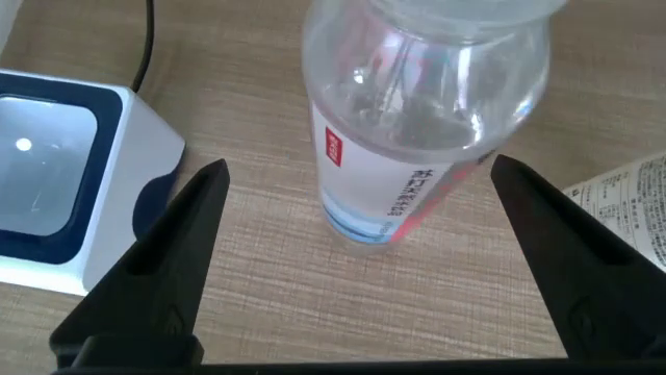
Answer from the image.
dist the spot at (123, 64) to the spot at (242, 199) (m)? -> 0.149 meters
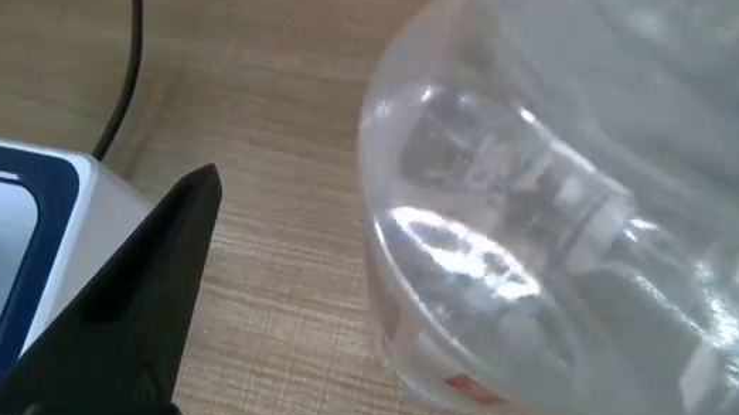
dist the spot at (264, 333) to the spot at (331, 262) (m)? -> 0.041 meters
